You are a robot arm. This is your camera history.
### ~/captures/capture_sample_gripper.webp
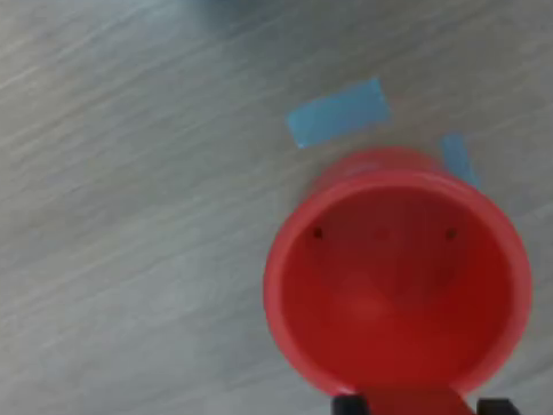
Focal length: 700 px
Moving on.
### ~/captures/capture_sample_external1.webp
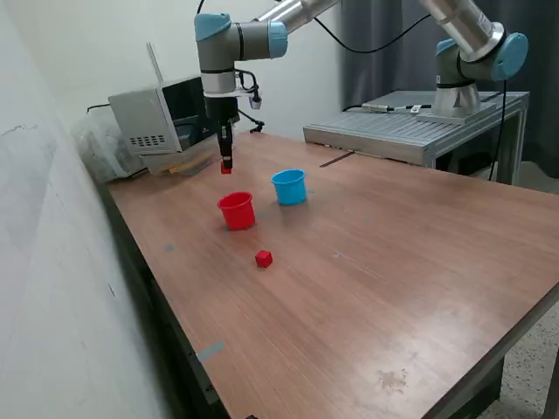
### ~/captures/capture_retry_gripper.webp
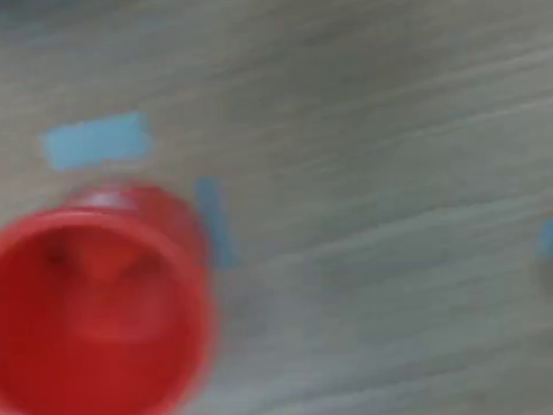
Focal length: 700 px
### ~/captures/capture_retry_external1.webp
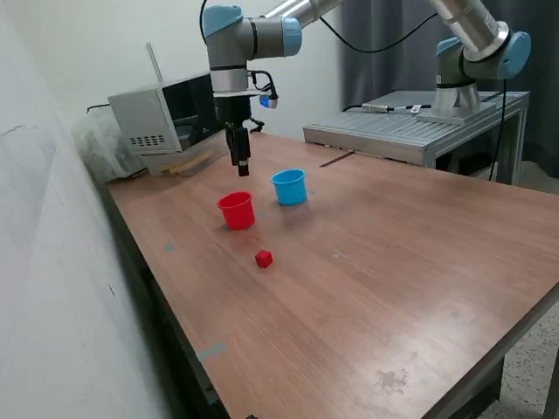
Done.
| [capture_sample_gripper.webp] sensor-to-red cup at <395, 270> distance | 320 mm. |
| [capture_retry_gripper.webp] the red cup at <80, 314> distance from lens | 326 mm. |
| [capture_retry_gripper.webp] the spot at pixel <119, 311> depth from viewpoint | 326 mm. |
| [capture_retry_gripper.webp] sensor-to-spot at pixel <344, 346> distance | 340 mm. |
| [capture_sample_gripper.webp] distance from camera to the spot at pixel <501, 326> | 250 mm. |
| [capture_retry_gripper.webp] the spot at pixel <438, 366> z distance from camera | 343 mm. |
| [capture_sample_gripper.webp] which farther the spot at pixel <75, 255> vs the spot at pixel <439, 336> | The spot at pixel <75, 255>. |
